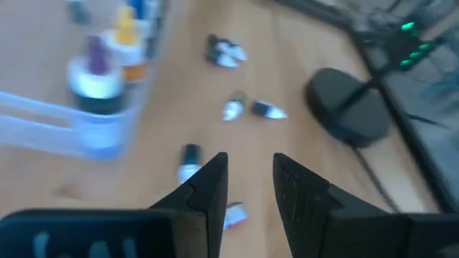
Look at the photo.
Q: side-to-side offset of the dark white-capped bottle at (190, 165) from fingertips
Tell me briefly.
A: For the dark white-capped bottle at (190, 165): 47 millimetres left.
